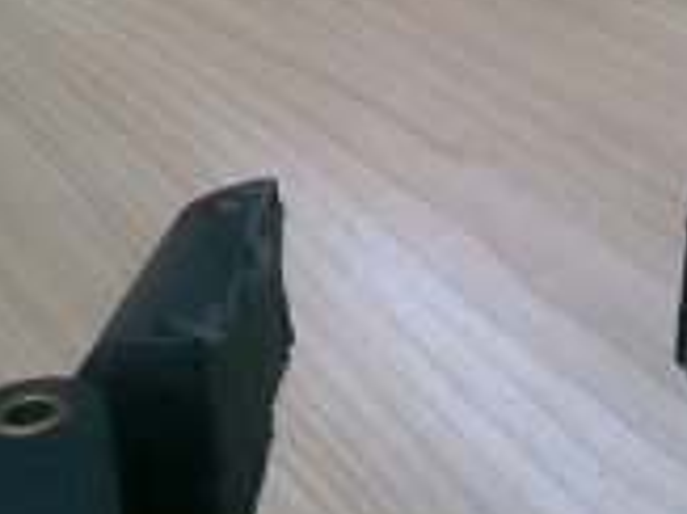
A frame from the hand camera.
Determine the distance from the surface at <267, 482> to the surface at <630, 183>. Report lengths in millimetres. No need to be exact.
Around 107 mm.

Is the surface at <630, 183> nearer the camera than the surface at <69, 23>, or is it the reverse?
The surface at <630, 183>.

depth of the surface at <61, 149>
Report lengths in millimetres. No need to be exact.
Around 270 mm.

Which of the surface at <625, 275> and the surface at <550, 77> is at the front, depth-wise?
The surface at <625, 275>.

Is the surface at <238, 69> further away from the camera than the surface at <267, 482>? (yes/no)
Yes.

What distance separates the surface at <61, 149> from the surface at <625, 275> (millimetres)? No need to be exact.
Around 164 mm.

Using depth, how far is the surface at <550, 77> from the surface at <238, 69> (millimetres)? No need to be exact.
Around 91 mm.

